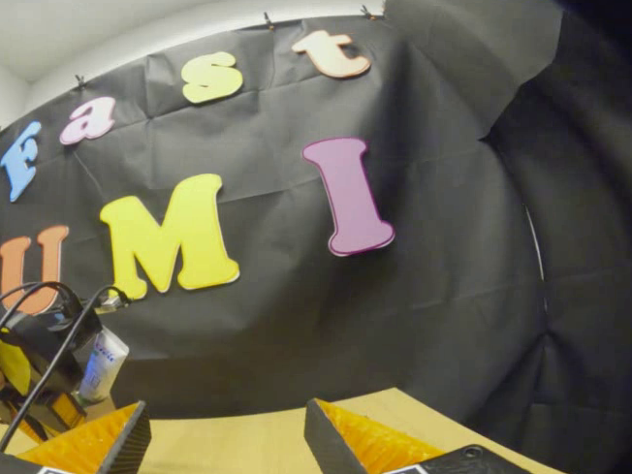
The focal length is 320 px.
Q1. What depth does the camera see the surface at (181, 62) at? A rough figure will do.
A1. ~91 cm.

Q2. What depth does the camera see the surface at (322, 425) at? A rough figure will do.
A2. ~12 cm.

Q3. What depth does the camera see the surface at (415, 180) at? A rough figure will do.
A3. ~71 cm.

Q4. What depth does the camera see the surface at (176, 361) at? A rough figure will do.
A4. ~62 cm.

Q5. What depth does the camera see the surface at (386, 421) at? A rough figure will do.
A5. ~47 cm.

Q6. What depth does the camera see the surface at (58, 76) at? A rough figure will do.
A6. ~156 cm.

